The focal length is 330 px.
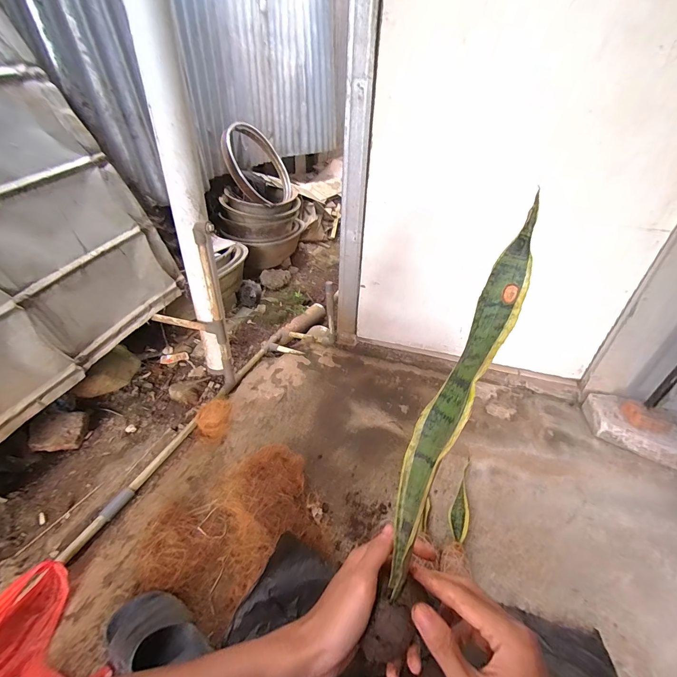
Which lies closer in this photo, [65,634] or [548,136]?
[65,634]

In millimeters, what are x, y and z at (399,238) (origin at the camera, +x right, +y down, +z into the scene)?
(203, -335, 1100)

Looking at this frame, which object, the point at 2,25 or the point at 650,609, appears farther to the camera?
the point at 2,25

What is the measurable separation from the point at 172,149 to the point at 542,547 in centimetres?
127.1

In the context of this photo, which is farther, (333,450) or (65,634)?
(333,450)

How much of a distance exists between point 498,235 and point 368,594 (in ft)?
3.415

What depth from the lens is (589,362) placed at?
1.112m

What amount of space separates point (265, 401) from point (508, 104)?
3.578 feet

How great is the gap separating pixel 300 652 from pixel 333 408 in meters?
0.829

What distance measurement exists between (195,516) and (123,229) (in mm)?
884

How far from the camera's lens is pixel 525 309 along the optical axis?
1130 mm

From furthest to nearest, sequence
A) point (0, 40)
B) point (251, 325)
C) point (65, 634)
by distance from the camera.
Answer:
point (251, 325) → point (0, 40) → point (65, 634)

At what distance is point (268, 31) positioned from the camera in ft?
6.218

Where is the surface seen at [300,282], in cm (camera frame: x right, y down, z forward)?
(-23.1, -34.0, 198.2)

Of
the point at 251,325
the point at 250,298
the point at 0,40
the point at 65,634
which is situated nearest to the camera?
the point at 65,634

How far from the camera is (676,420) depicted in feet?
3.539

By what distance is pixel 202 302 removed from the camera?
3.548 feet

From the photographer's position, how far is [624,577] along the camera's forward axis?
70.0 centimetres

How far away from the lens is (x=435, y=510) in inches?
31.51

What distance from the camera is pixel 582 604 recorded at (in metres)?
0.662

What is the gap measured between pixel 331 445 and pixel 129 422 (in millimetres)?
643

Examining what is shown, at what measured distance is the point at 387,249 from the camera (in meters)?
1.128

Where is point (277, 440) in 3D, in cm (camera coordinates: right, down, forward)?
(-17.9, 30.1, 97.1)
